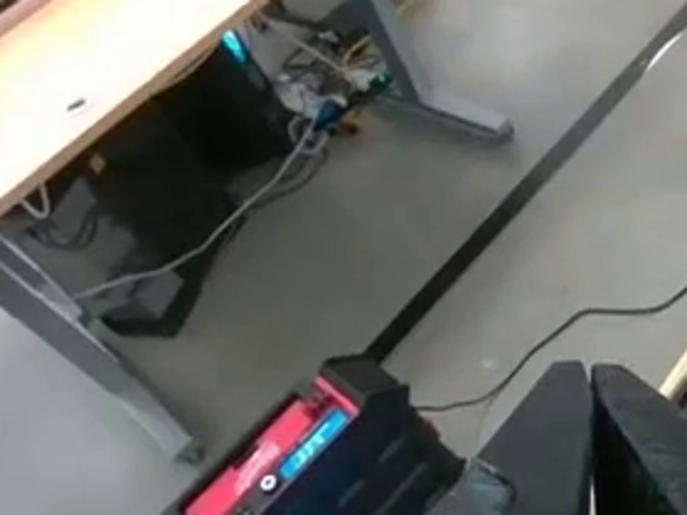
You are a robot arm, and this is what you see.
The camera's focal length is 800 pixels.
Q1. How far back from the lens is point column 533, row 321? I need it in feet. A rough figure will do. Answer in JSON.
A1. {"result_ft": 6}

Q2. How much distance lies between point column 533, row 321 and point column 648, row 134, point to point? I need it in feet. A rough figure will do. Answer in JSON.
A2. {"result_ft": 2}

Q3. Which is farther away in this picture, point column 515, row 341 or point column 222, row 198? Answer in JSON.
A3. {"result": "point column 222, row 198"}

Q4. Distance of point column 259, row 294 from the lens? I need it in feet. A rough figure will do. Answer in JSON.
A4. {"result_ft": 8}

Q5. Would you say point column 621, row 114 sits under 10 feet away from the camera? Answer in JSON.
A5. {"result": true}

